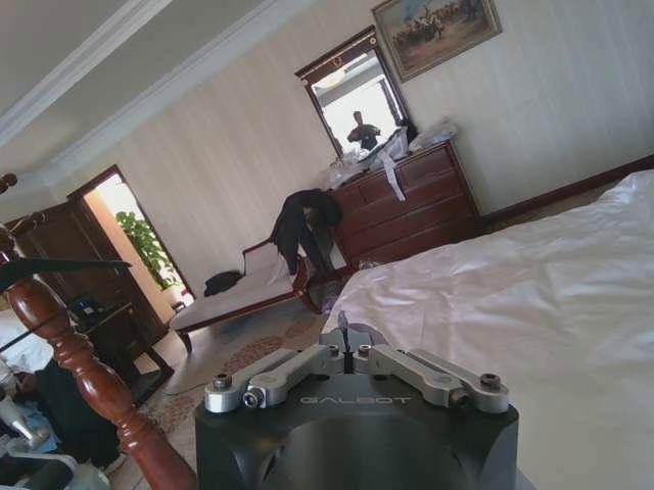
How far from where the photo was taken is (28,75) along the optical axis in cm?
284.5

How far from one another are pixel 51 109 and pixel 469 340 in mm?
3711

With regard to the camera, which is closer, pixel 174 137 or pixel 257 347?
pixel 257 347

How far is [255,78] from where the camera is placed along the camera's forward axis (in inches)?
143.05

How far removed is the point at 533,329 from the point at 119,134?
452.9 centimetres

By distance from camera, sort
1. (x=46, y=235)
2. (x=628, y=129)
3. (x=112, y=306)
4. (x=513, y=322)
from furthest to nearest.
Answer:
(x=46, y=235) → (x=112, y=306) → (x=628, y=129) → (x=513, y=322)

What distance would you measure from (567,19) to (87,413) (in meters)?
4.219

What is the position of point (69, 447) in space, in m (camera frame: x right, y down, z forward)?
(-1.630, 1.294, 2.562)

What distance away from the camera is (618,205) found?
1382mm

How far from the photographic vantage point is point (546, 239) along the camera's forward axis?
137.6 centimetres

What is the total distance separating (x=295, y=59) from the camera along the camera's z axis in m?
3.471

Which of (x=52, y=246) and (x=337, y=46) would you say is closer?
(x=337, y=46)

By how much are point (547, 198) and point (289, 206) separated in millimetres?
2118

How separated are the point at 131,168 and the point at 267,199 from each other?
5.442ft

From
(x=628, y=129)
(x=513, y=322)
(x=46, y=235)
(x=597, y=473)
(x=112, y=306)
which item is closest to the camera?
(x=597, y=473)

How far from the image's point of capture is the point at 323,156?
371.0 cm

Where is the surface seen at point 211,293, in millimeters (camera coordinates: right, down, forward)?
(-1203, 493, 4330)

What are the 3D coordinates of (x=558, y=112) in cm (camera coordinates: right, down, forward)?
(181.3, -104.1, 304.1)

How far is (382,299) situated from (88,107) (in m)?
3.507

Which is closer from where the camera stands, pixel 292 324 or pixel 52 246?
pixel 292 324

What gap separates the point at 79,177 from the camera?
469.7 cm

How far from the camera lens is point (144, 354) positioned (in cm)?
483.0

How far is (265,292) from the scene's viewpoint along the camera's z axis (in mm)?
3533
